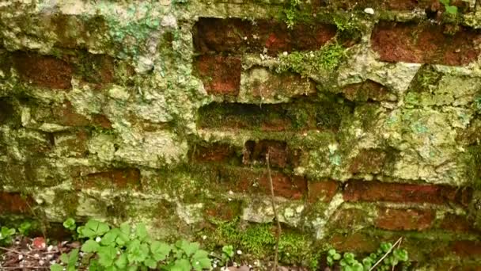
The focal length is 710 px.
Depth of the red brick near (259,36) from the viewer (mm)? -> 1122 mm
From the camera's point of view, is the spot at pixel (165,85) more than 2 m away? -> no
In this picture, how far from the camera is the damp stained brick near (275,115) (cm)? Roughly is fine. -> 120 cm
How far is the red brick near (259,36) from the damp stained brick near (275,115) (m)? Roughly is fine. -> 0.15 m
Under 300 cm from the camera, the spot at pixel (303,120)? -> yes
